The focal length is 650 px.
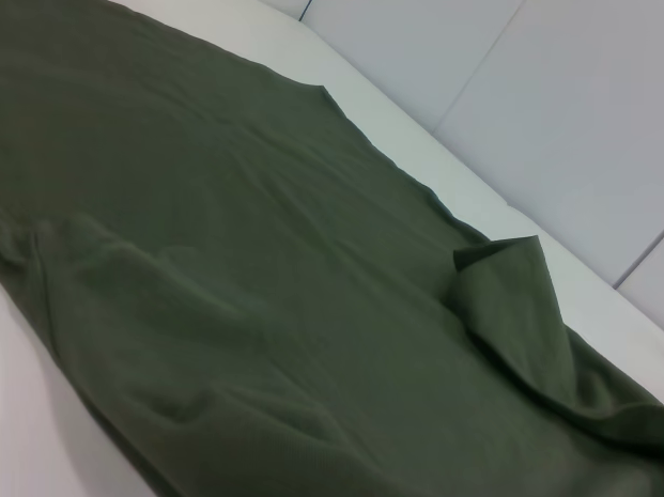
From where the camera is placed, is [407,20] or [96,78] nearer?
[96,78]

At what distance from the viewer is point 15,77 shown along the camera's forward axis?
0.394 m

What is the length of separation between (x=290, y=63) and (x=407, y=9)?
0.353 meters

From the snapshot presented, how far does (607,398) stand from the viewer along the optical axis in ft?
1.574

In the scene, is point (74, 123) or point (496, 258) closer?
point (74, 123)

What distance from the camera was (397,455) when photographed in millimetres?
295

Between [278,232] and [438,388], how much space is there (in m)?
0.140

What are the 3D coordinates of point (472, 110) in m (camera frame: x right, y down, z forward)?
(0.227, -0.224, 1.062)

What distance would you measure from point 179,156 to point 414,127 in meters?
0.673

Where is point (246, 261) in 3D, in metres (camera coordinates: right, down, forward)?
(-0.048, 0.007, 0.365)

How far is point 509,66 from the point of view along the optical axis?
1.028 m

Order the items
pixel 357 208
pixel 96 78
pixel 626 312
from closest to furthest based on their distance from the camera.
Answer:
pixel 96 78 → pixel 357 208 → pixel 626 312

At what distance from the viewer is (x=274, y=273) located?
37.2 centimetres

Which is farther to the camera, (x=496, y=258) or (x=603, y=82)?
(x=603, y=82)

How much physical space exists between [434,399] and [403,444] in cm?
5.7

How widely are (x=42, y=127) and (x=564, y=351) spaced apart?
367 millimetres

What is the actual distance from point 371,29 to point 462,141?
295 mm

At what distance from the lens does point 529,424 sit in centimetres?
39.7

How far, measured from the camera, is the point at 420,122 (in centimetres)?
112.2

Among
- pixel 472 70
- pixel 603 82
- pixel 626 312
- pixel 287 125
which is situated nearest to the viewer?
pixel 287 125

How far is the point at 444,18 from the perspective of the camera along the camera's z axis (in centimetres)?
110.6

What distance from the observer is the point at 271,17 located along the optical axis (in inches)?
44.25

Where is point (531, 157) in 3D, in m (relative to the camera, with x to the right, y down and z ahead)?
(0.302, -0.138, 0.993)
